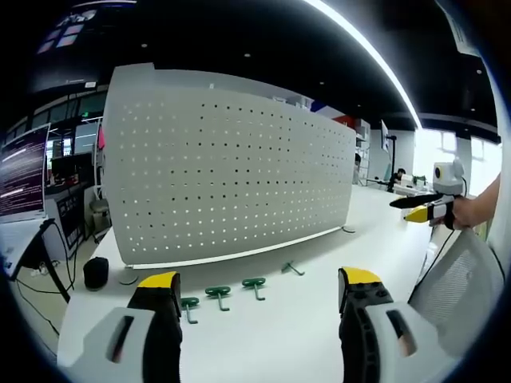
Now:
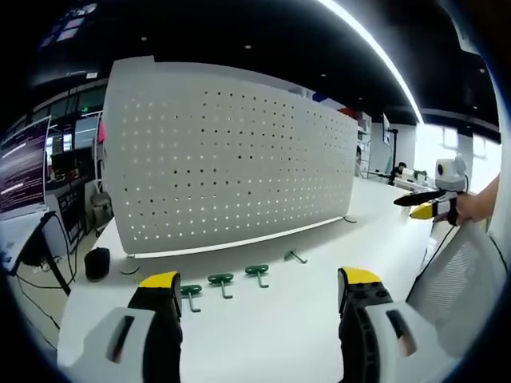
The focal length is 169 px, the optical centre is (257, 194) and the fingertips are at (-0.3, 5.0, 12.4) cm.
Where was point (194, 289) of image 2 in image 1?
[192, 302]
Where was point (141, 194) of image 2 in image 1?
[139, 206]
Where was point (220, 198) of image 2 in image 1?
[218, 211]
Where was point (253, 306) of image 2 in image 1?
[251, 317]
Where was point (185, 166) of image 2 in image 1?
[183, 179]
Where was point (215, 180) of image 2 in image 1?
[212, 194]
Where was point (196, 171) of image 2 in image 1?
[194, 184]
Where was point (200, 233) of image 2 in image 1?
[197, 245]
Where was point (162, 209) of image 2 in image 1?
[160, 222]
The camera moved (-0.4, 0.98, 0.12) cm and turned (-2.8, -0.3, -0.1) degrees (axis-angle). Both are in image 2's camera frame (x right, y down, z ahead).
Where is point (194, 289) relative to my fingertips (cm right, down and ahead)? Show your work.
Same point in image 1: (192, 302)
Lens distortion: too large to triangulate
Depth by eye ~ 22.3 cm
Right of the camera ~ -10.0 cm
Down from the camera ~ 15.1 cm
From the fingertips = (right, down, depth) - fingertips = (-10.0, 15.1, 22.3) - (-0.3, 5.0, 12.4) = (-9.7, 10.1, 9.9) cm
Is that point where the fingertips would close? no
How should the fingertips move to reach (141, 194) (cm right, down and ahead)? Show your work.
Same point in image 1: (139, 206)
Lens distortion: too large to triangulate
Depth by eye ~ 26.2 cm
Right of the camera ~ -21.7 cm
Down from the camera ~ -0.1 cm
From the fingertips = (right, down, depth) - fingertips = (-21.7, -0.1, 26.2) - (-0.3, 5.0, 12.4) = (-21.4, -5.1, 13.8) cm
Is that point where the fingertips would close? no
